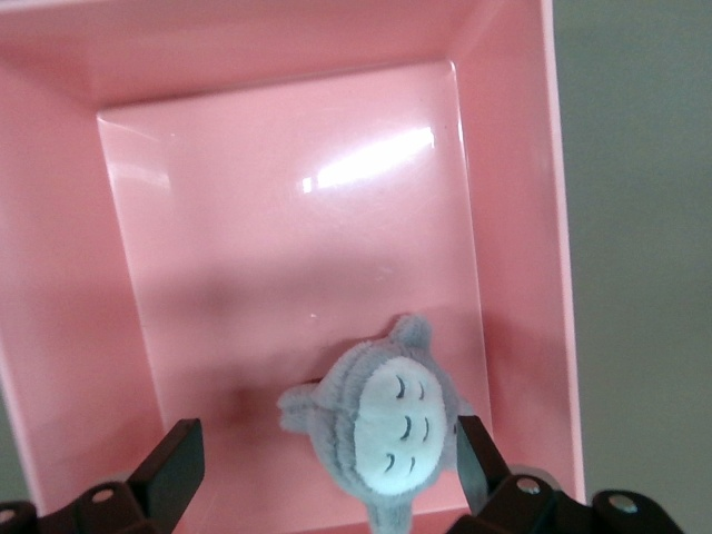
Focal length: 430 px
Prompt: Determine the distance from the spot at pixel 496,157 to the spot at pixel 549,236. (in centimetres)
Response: Around 5.8 cm, point to point.

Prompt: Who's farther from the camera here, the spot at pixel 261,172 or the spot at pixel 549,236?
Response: The farther one is the spot at pixel 261,172.

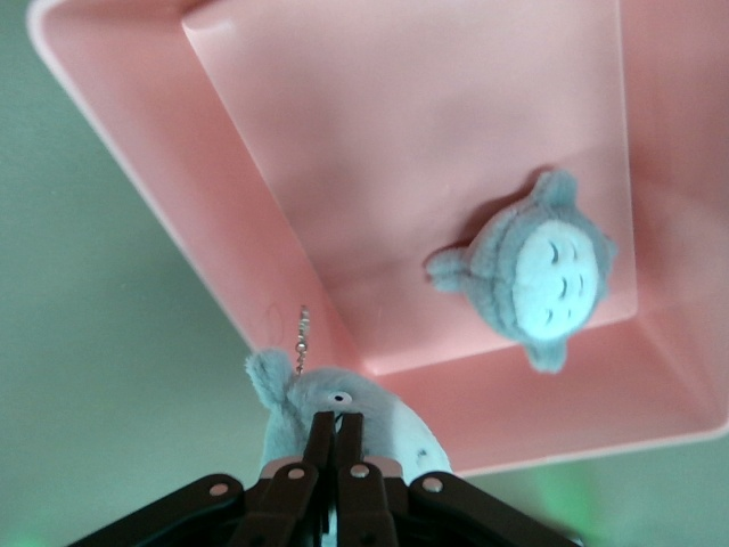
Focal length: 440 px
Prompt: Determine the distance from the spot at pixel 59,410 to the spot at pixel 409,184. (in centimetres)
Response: Around 43.1 cm, point to point.

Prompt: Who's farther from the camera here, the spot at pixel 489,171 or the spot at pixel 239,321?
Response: The farther one is the spot at pixel 489,171.

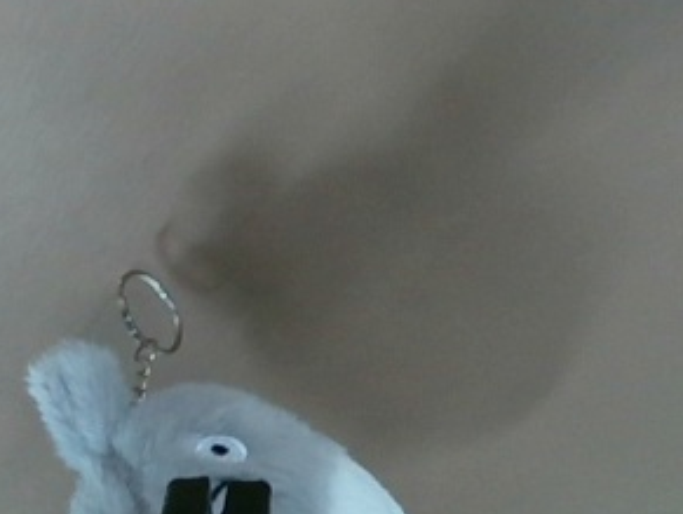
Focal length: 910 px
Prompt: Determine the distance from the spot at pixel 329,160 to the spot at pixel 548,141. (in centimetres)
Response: Around 5.3 cm, point to point.

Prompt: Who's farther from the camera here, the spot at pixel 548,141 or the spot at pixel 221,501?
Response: The farther one is the spot at pixel 548,141.

